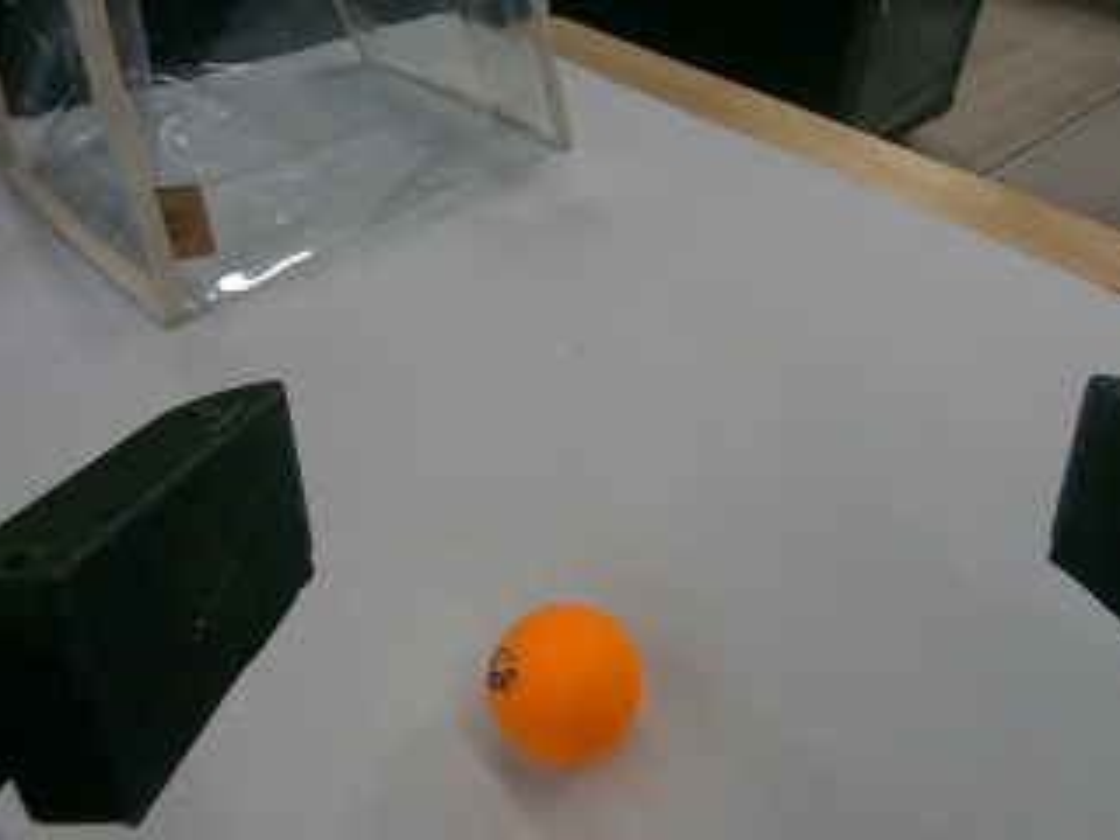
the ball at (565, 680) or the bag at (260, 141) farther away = The bag
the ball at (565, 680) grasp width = 4 cm
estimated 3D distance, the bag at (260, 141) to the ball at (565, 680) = 41 cm
